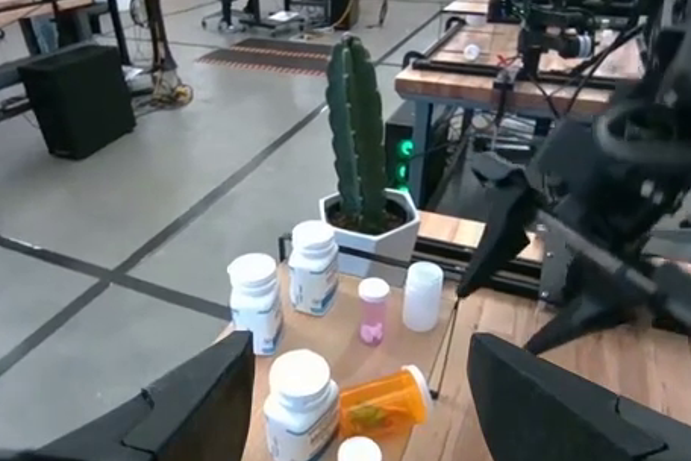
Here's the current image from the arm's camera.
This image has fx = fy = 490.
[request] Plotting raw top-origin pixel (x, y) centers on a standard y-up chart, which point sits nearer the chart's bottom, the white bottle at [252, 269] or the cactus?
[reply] the cactus
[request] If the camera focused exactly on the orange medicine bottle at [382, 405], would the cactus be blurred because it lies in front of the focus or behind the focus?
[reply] behind the focus
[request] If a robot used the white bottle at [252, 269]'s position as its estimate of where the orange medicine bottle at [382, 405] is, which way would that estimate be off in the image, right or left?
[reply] left
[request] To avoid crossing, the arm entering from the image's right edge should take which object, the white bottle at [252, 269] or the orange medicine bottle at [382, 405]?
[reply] the orange medicine bottle
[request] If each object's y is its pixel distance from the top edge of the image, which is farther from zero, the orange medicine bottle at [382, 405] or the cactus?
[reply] the orange medicine bottle
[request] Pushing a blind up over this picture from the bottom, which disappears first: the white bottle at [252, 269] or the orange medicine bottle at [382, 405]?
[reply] the orange medicine bottle
